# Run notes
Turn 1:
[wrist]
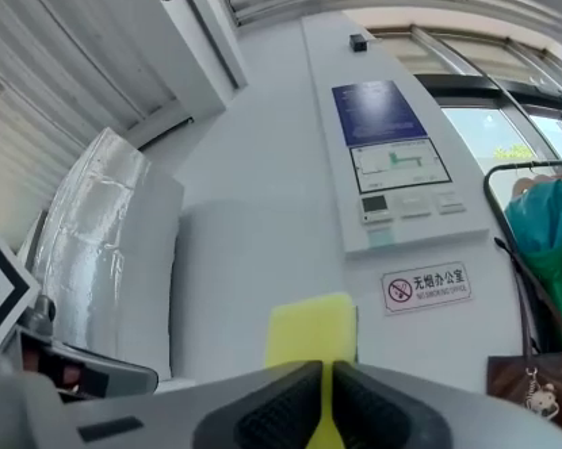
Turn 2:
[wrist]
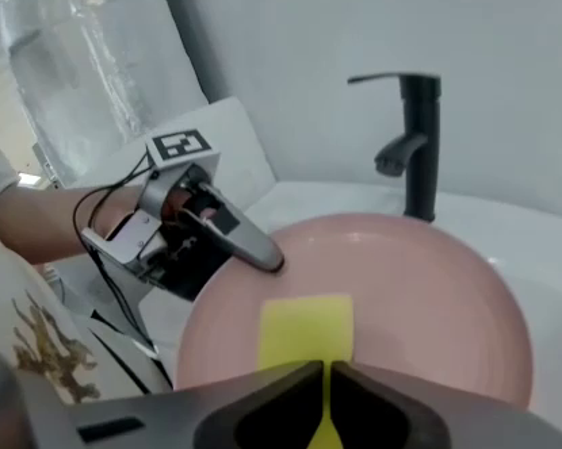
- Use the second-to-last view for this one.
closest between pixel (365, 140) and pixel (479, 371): pixel (479, 371)
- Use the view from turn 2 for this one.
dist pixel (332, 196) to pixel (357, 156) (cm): 9
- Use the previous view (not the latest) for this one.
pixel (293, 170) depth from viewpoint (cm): 78
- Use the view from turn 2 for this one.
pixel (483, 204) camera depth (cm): 21
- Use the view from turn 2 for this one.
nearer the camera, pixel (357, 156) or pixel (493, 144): pixel (493, 144)
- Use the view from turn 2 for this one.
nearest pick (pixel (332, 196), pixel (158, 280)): pixel (158, 280)
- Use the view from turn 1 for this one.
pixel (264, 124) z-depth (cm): 100
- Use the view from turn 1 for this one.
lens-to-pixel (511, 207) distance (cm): 40
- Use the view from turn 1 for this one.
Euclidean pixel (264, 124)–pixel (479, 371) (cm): 125
